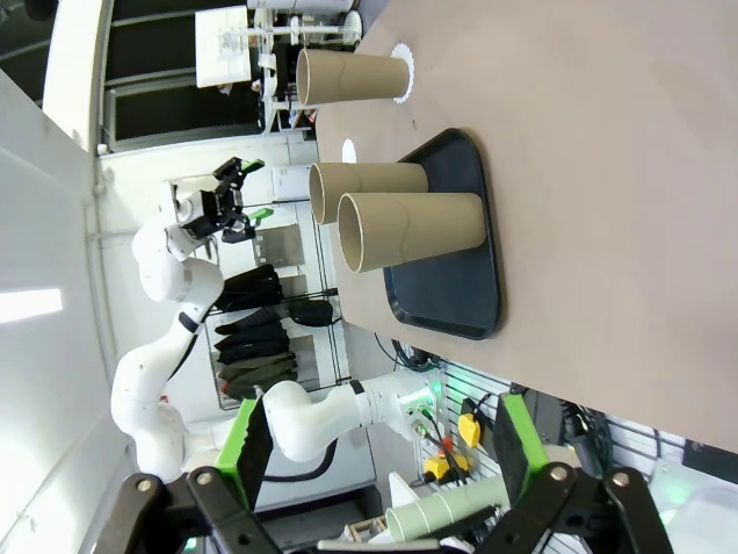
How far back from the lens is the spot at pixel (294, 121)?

Around 136.7 in.

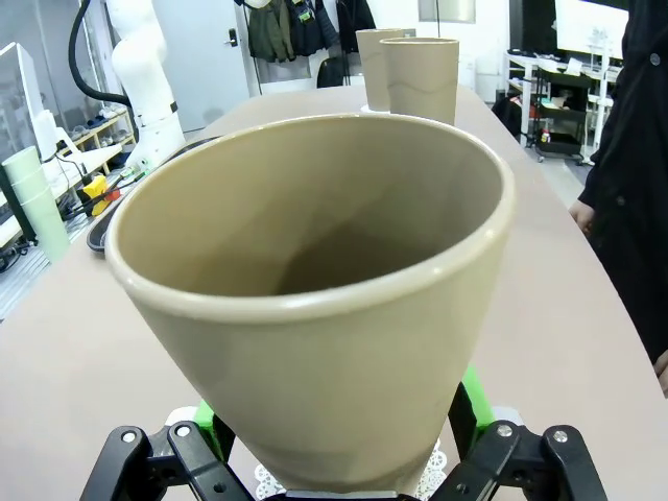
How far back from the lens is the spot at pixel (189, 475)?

Around 3.0 in.

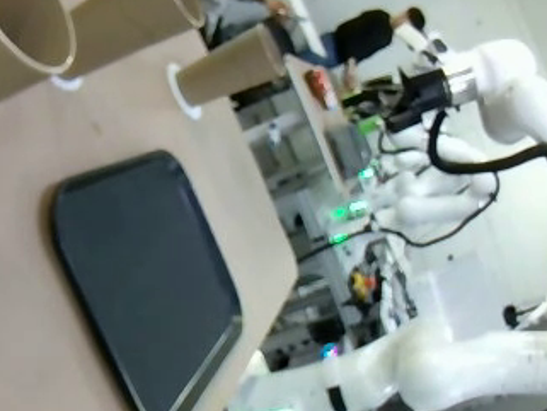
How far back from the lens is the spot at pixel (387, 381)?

Around 41.1 in.

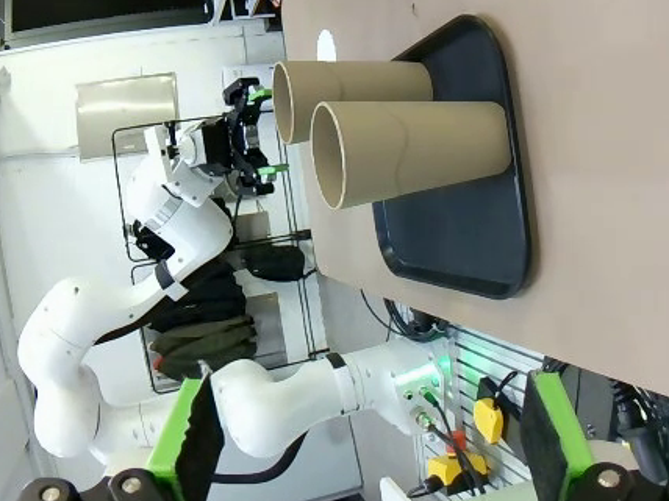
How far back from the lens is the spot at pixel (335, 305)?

Around 158.4 in.

